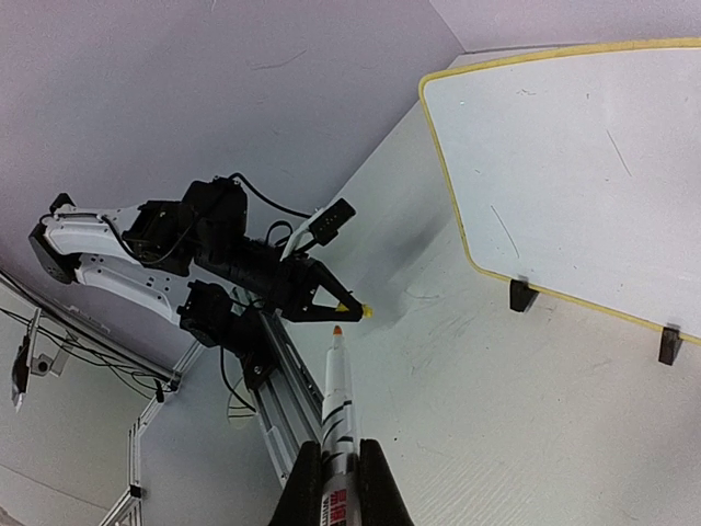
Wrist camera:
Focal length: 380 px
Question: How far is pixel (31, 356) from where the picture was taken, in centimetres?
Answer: The camera is 52.4 cm from pixel (31, 356).

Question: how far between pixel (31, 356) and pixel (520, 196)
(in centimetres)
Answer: Around 80.0 cm.

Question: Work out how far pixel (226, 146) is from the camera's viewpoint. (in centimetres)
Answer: 68.9 cm or so.

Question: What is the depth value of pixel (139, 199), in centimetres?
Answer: I'd say 65.8 cm.

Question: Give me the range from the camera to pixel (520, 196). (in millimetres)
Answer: Roughly 288 mm from the viewpoint.

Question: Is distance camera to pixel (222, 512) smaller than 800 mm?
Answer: yep

